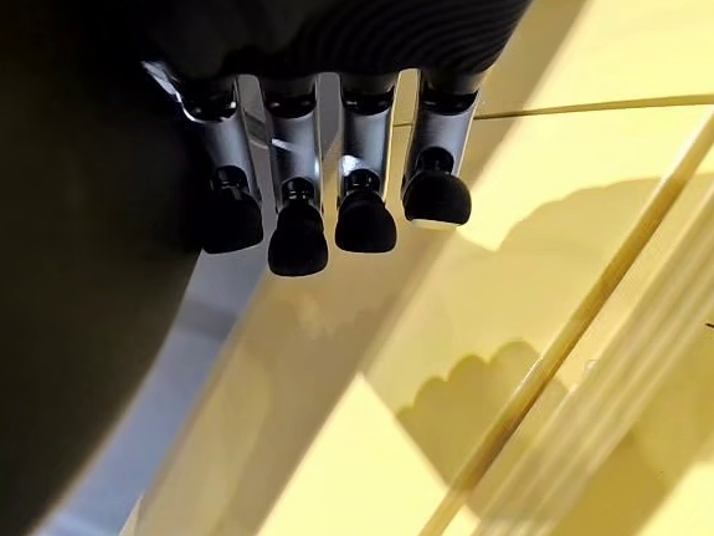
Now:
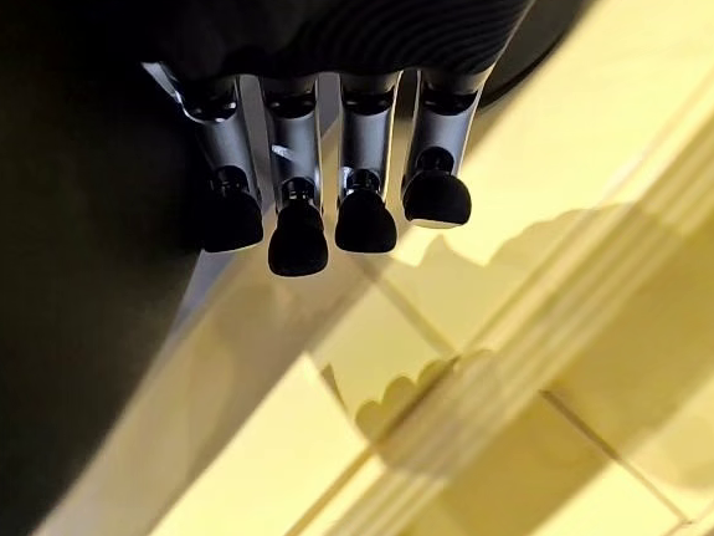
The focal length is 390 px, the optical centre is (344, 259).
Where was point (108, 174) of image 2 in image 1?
on the gripper
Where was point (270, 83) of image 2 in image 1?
on the gripper
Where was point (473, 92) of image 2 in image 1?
on the gripper
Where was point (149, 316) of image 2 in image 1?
on the gripper
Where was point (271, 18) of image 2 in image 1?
on the gripper
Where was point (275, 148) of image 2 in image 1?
on the gripper
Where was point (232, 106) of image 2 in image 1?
on the gripper
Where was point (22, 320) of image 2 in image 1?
on the gripper
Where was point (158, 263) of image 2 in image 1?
on the gripper
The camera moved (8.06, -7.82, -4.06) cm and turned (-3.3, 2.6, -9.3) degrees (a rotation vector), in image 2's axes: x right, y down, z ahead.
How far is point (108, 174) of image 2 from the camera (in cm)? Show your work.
In image 1: it moves with the camera, so can't triangulate
Depth by eye ≈ 6.0 cm
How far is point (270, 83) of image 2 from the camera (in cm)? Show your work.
In image 1: it moves with the camera, so can't triangulate
Depth by eye ≈ 10.2 cm
